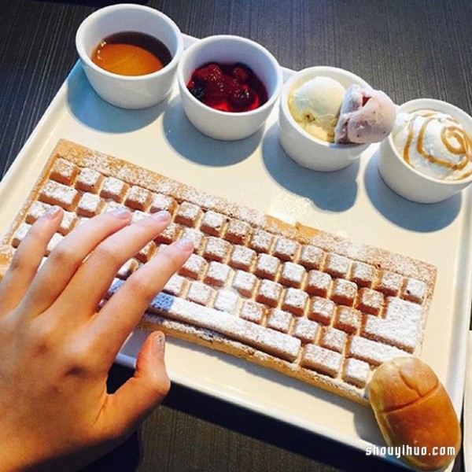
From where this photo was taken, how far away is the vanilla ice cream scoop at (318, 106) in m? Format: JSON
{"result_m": 0.603}
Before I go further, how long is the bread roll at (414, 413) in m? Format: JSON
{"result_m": 0.077}
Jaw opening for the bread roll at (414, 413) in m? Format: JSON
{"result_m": 0.048}
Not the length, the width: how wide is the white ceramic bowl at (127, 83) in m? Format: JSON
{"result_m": 0.079}
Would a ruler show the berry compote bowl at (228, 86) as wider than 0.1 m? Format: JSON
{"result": false}
